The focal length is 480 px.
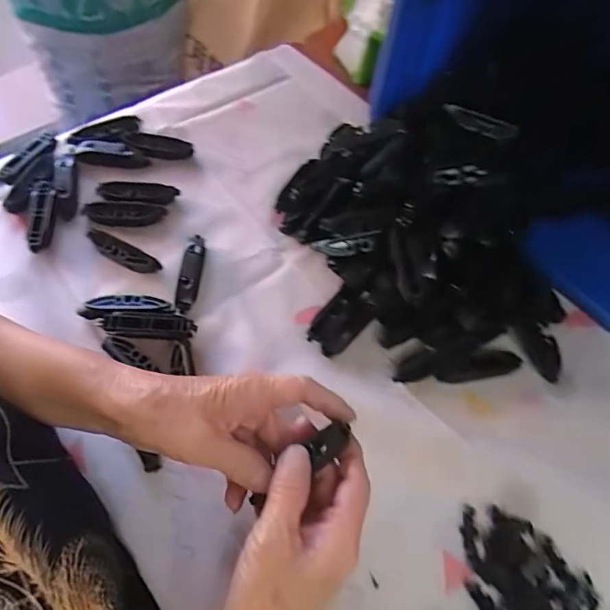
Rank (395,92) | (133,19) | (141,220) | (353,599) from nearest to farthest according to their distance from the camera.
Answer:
(353,599)
(141,220)
(395,92)
(133,19)

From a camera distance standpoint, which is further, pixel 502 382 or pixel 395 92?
pixel 395 92

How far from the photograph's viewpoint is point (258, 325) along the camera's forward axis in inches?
17.13

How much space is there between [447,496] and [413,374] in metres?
0.10

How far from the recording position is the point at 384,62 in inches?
23.06

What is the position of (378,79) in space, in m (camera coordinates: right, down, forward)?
(0.096, -0.295, 0.630)

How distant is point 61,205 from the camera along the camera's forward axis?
19.14 inches

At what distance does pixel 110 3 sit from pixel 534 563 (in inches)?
40.25

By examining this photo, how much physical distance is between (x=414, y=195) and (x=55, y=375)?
0.34 metres

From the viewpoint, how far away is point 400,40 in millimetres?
515

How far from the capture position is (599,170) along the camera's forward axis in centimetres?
50.7

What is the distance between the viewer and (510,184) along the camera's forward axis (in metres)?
0.47

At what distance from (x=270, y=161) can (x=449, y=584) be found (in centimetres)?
43.2

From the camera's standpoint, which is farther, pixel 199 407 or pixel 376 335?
pixel 376 335

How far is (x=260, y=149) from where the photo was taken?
54.7 centimetres

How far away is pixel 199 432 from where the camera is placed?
0.29 meters

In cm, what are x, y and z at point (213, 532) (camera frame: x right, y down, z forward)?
(-6.7, 16.7, 35.4)

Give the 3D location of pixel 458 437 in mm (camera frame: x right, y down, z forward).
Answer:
(127, 110, 400)

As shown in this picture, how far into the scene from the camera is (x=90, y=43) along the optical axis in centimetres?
88.6

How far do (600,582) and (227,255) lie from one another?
40.1 centimetres

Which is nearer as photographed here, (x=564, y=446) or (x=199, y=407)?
(x=199, y=407)

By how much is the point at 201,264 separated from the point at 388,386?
20.6cm

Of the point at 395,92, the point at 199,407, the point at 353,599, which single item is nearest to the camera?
the point at 199,407
